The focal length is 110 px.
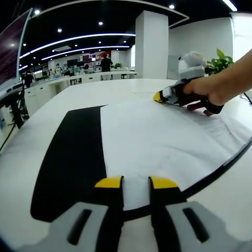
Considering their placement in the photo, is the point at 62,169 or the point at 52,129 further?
the point at 52,129

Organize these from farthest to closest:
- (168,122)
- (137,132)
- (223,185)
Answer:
(168,122) → (137,132) → (223,185)

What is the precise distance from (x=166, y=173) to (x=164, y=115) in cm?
16.4

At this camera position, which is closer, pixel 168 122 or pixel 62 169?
pixel 62 169

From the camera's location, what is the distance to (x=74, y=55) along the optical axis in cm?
528.6

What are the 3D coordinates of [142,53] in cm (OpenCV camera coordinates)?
(37.0, -181.4, 237.7)

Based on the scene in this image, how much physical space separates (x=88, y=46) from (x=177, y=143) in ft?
23.185

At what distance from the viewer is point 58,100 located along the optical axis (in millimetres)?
475

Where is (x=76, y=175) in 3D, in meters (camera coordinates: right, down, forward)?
(-0.067, 0.064, 0.127)

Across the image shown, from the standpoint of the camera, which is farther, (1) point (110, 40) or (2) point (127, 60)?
(2) point (127, 60)

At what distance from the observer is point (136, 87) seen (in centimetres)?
61.6

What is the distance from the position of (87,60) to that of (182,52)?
3.756 m

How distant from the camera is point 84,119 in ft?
0.873

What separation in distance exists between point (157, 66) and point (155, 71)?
6.15 inches

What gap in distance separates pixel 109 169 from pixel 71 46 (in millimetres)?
6940

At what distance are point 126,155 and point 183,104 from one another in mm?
232

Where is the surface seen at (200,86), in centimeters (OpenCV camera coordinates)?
(15.5, -8.4, 18.9)

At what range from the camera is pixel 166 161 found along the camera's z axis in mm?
138

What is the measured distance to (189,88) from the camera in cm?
22.2

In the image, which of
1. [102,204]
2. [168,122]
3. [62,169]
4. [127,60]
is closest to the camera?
[102,204]

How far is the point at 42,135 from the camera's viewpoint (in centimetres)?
21.0

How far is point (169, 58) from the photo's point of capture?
9.794 ft

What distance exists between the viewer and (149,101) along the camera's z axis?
1.146 feet
